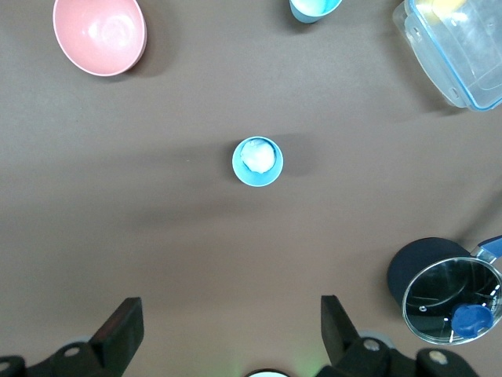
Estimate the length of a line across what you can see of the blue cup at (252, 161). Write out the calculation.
Real size ≈ 8.5 cm
Endpoints: (232, 161), (282, 161)
Size in the image = 282 - 232 = 50 px
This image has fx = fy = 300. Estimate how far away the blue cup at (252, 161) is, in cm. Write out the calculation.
Distance = focal length * real size / size in the image = 300 * 8.5 / 50 = 51.0 cm
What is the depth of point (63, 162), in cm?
55.3
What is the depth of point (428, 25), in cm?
42.2
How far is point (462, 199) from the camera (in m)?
0.538
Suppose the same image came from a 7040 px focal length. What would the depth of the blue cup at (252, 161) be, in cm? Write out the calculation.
Distance = focal length * real size / size in the image = 7040 * 8.5 / 50 = 1196.8 cm
